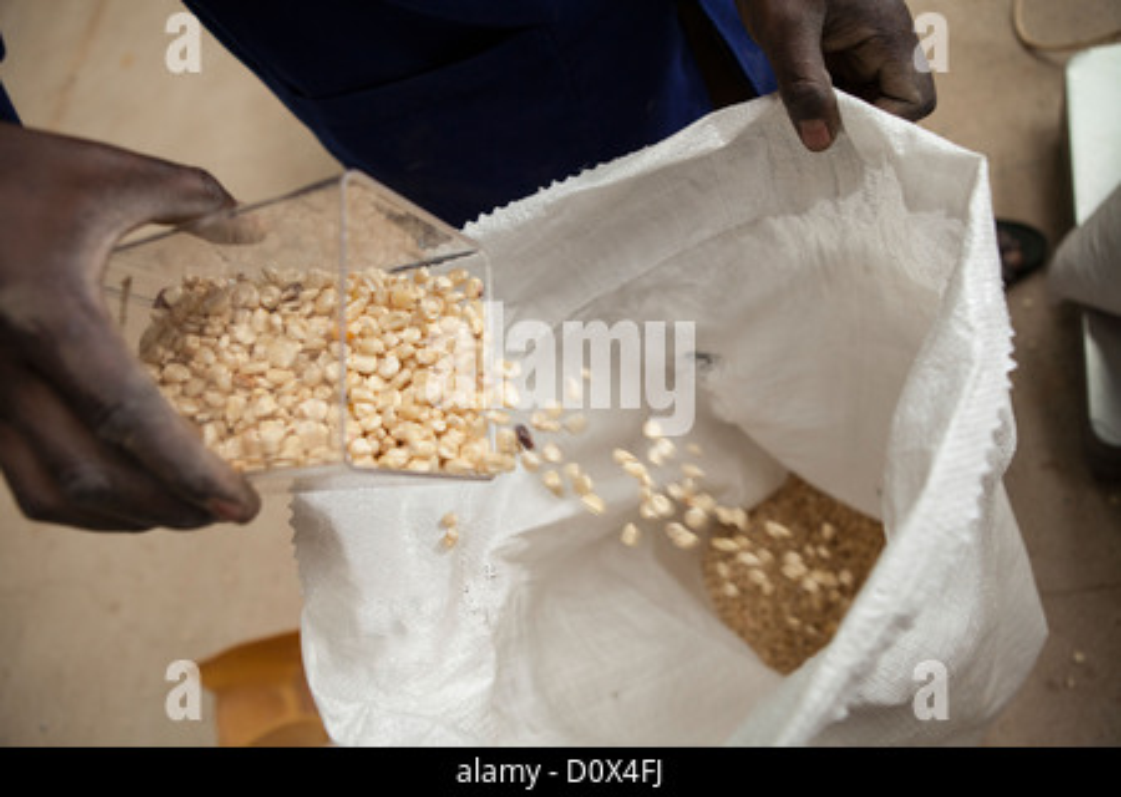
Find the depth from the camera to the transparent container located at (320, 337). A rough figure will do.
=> 673 millimetres
